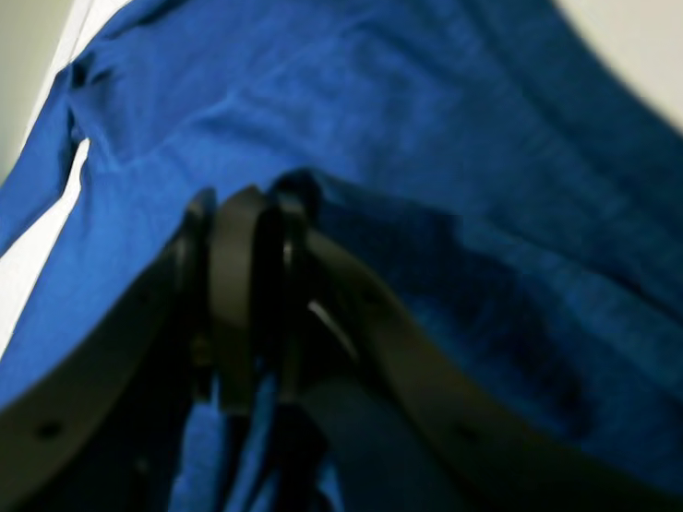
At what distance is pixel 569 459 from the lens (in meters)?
0.056

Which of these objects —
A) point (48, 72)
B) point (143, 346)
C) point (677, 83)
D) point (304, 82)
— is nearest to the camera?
point (143, 346)

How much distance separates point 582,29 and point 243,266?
0.105 m

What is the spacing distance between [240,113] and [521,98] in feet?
0.412

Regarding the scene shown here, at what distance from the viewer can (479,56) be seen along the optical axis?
15.2cm

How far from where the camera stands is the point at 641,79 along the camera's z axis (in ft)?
0.395

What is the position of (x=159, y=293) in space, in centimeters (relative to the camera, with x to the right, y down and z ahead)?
(-3.1, 0.6, 8.2)

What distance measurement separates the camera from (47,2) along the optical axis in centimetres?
46.6

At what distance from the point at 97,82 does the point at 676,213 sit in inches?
15.12

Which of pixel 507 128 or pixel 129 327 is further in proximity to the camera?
pixel 507 128

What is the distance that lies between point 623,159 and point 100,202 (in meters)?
0.321

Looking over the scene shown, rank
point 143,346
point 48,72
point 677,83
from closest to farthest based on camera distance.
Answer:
point 143,346
point 677,83
point 48,72

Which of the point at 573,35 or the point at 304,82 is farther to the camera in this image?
the point at 304,82

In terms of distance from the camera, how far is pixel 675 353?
11.1 centimetres

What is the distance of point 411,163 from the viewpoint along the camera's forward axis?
16.3 cm

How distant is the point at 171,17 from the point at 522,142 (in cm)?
26.5

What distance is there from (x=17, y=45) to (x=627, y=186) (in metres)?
0.577

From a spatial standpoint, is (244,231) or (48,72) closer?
(244,231)

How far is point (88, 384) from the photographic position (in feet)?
0.201

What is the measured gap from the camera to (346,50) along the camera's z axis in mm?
192

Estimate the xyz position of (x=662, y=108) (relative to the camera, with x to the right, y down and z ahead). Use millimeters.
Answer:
(69, -32, 117)

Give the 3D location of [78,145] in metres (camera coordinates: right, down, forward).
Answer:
(-0.219, -0.092, 0.398)

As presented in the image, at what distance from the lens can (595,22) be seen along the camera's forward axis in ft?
0.425
